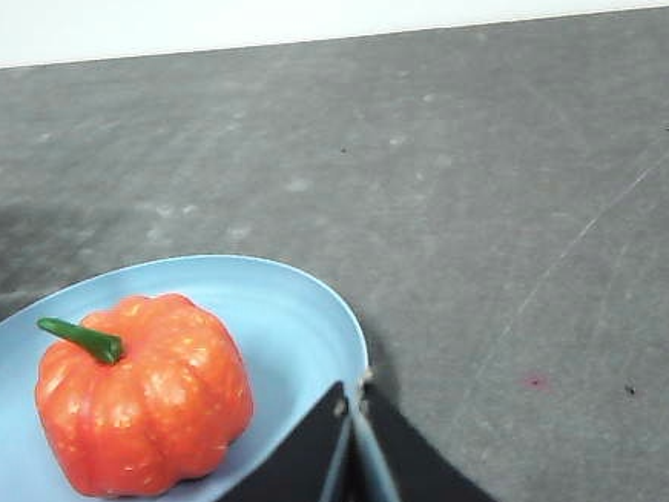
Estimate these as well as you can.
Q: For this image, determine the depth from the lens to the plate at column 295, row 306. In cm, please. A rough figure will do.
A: roughly 34 centimetres
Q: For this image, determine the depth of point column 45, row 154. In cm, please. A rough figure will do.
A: roughly 60 centimetres
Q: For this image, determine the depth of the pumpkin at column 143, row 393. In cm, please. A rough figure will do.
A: roughly 25 centimetres
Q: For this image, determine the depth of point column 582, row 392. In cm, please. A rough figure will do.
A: roughly 28 centimetres
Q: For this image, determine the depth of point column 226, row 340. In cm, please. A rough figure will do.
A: roughly 27 centimetres
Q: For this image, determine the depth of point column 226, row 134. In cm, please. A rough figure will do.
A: roughly 58 centimetres
